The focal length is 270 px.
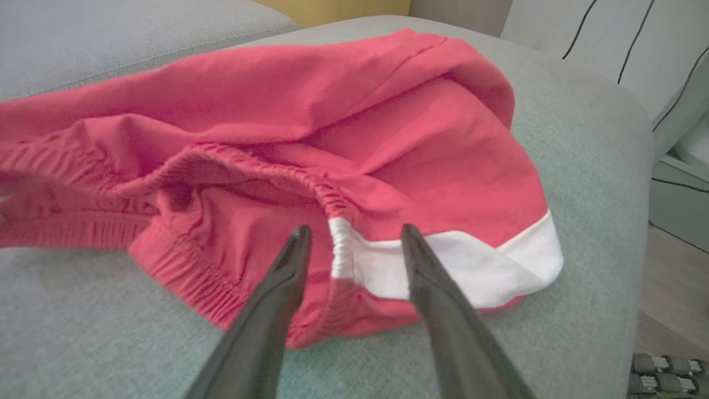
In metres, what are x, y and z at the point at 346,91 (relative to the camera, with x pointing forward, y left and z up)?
(0.119, 0.004, 0.053)

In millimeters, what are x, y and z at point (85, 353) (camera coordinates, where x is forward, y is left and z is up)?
(97, 103, -55)

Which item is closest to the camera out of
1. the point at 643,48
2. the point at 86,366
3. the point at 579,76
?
the point at 86,366

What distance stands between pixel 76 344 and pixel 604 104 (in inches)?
17.95

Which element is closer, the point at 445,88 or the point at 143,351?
the point at 143,351

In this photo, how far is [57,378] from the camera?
3.61 inches

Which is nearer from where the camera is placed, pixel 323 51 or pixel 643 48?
pixel 323 51

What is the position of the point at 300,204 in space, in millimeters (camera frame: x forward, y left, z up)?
(129, 26, 3)

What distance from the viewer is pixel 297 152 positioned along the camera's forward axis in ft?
0.413

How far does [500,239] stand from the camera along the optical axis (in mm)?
135

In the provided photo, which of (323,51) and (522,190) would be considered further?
(522,190)

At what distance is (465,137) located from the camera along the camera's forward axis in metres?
0.129

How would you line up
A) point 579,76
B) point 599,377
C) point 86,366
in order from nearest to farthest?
point 86,366 → point 599,377 → point 579,76

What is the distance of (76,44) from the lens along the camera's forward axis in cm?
38.6

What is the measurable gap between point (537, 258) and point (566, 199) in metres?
0.085

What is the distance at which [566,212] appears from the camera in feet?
0.576

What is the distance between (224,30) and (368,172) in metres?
0.522

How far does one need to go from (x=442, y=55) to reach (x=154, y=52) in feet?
1.614

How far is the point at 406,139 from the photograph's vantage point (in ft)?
0.418

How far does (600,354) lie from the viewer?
126 mm

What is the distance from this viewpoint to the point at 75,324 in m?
0.103

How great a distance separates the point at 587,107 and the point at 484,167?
23.6 cm

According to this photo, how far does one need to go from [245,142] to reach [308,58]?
4.6 centimetres
